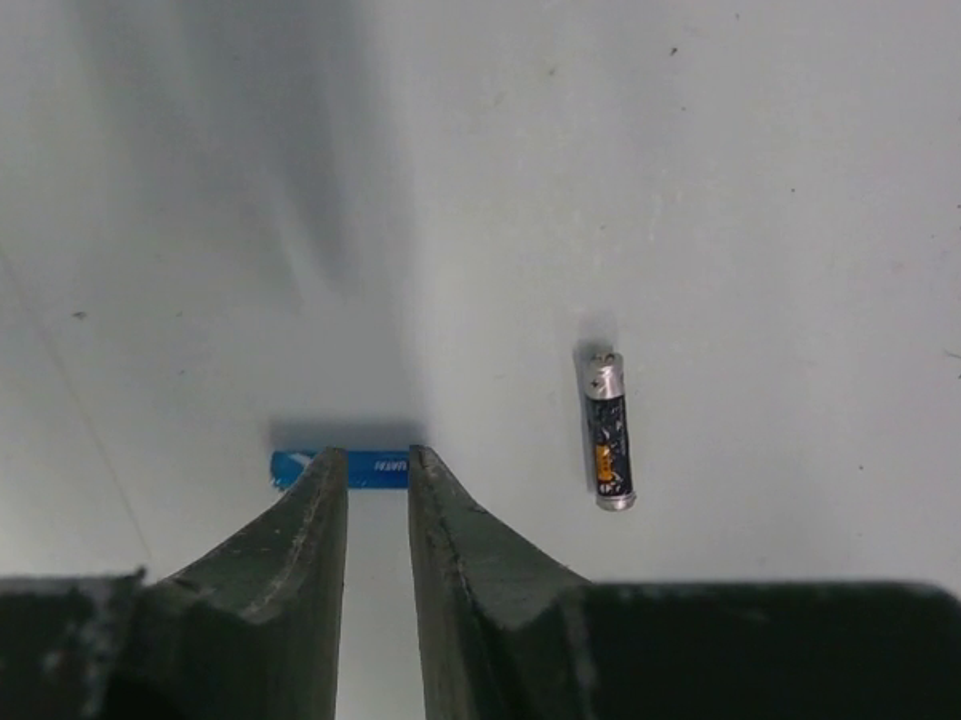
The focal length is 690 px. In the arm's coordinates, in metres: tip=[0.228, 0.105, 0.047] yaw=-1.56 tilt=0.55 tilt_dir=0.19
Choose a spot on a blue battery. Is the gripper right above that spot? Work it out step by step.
Blue battery: at (376, 468)
Where the gripper would land: (392, 403)
Gap right in the picture ≈ -0.003 m
Gap up in the picture ≈ -0.016 m
Picture right, in the arm's axes = (cos(yaw), sin(yaw)) = (cos(-1.56), sin(-1.56)) = (0.011, -1.000)
Picture up, in the arm's axes = (-sin(yaw), cos(yaw)) = (1.000, 0.011)
Move = gap right × picture right + gap up × picture up = -0.003 × (0.011, -1.000) + (-0.016) × (1.000, 0.011) = (-0.016, 0.003) m
New position = tip + move = (0.228, 0.105) + (-0.016, 0.003) = (0.212, 0.108) m
Distance to move = √((-0.016)² + 0.003²) = 0.016 m
Lined up (within 0.02 m)? 0.016 < 0.02, so yes
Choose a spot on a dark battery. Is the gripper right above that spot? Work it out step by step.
Dark battery: at (606, 416)
Where the gripper would land: (392, 403)
Gap right in the picture ≈ 0.055 m
Gap up in the picture ≈ 0.001 m
Picture right, in the arm's axes = (cos(yaw), sin(yaw)) = (cos(-1.56), sin(-1.56)) = (0.011, -1.000)
Picture up, in the arm's axes = (-sin(yaw), cos(yaw)) = (1.000, 0.011)
Move = gap right × picture right + gap up × picture up = 0.055 × (0.011, -1.000) + 0.001 × (1.000, 0.011) = (0.002, -0.055) m
New position = tip + move = (0.228, 0.105) + (0.002, -0.055) = (0.230, 0.050) m
Distance to move = √(0.002² + (-0.055)²) = 0.055 m
Lined up (within 0.02 m)? 0.055 ≥ 0.02, so no
